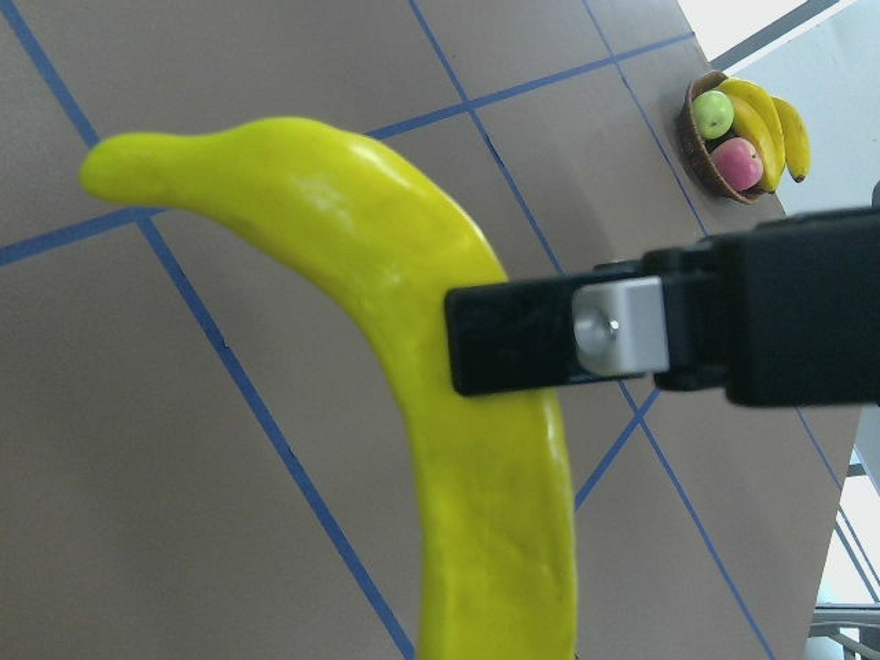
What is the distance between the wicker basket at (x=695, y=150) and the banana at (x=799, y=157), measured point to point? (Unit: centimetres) 22.2 centimetres
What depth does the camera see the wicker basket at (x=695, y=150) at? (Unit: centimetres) 102.2 centimetres
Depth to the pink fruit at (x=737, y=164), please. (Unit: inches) 39.8 inches
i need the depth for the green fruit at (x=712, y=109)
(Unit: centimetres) 102.1 centimetres
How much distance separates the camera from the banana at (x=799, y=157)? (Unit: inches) 43.1 inches
